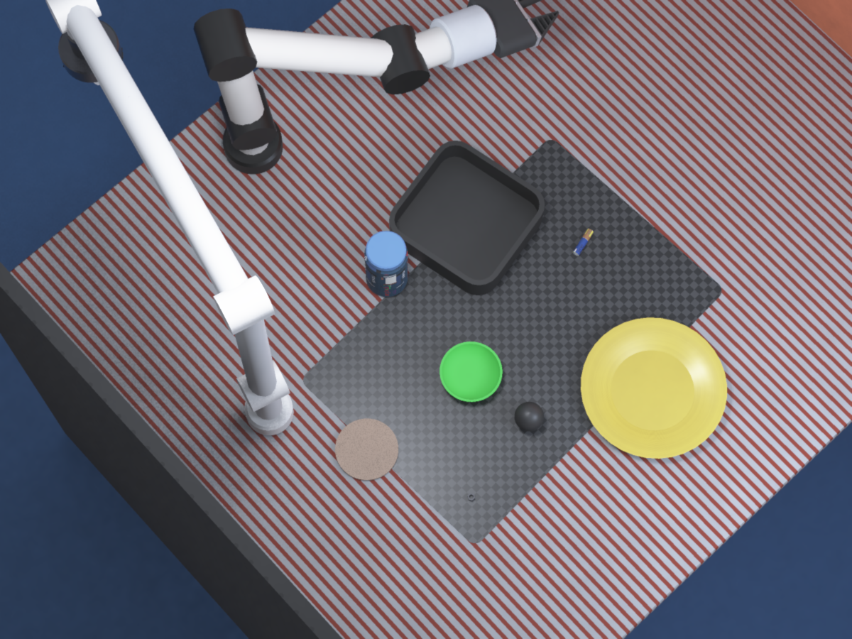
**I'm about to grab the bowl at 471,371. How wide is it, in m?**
Close to 0.09 meters.

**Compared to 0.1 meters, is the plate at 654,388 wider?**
Yes.

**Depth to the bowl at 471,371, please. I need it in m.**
2.90 meters, roughly.

